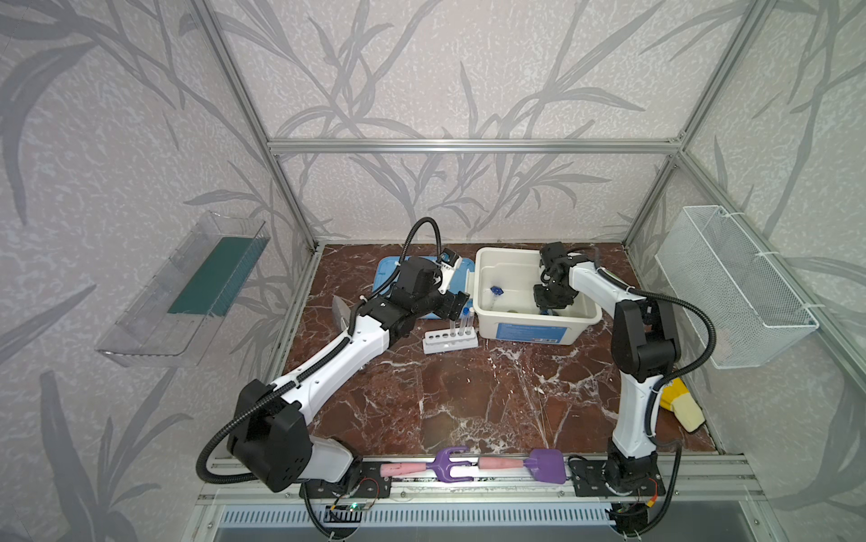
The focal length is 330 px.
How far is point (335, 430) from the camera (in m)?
0.83
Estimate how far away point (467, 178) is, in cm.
109.3
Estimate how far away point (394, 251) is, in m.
1.23
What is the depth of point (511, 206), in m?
1.18
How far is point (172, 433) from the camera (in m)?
0.68
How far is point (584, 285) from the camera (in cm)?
70.7
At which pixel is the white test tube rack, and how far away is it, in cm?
(435, 342), 95.4 cm
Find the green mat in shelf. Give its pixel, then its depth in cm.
(222, 274), 66.2 cm
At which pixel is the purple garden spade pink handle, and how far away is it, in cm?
(546, 465), 77.5 cm
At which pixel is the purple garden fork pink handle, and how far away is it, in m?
(441, 464), 0.763 m
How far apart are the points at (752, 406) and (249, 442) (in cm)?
102.2
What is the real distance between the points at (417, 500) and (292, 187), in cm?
96.7
